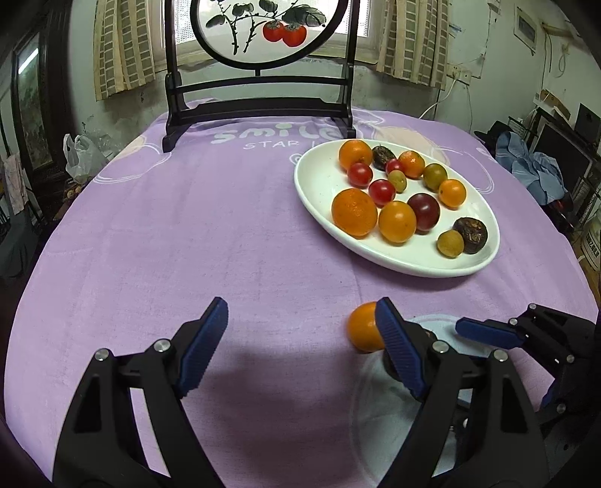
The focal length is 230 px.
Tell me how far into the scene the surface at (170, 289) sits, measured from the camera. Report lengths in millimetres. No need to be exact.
165 mm
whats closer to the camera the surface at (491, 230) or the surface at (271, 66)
the surface at (491, 230)
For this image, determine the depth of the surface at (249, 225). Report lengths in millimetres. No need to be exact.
219 mm
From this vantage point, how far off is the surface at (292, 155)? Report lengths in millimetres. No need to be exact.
308 mm
